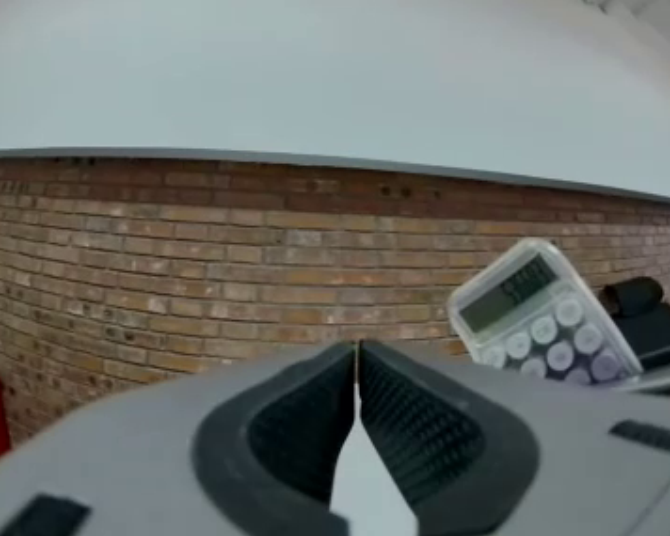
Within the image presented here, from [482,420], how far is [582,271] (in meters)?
1.356

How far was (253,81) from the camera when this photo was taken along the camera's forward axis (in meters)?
0.715

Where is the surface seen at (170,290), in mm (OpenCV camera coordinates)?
(-508, 85, 835)

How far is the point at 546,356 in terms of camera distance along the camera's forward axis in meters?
0.156

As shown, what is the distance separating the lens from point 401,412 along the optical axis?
0.091 metres

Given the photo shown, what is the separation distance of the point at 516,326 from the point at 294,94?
0.816 metres

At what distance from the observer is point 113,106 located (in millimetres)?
676

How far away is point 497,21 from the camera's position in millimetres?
803

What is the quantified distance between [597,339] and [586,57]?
5.574 feet

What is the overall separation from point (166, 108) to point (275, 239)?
52.6cm

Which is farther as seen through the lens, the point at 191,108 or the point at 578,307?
the point at 191,108

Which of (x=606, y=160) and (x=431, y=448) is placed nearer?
(x=431, y=448)

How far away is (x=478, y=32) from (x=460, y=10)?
134 millimetres

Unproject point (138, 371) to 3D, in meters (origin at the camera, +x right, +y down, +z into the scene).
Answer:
(-0.620, 0.352, 0.822)

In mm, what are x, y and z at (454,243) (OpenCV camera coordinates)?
(405, -73, 917)

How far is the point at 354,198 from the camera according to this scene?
887 mm

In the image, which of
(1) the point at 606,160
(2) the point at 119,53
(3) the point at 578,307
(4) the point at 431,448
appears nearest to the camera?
(4) the point at 431,448

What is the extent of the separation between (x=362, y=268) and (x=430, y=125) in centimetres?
49.8

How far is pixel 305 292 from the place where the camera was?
871mm

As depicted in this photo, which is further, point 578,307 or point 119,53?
point 119,53

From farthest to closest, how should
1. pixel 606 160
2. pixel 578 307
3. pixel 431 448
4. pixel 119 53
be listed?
1. pixel 606 160
2. pixel 119 53
3. pixel 578 307
4. pixel 431 448

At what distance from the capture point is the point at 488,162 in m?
0.788

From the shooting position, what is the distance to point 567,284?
150 millimetres
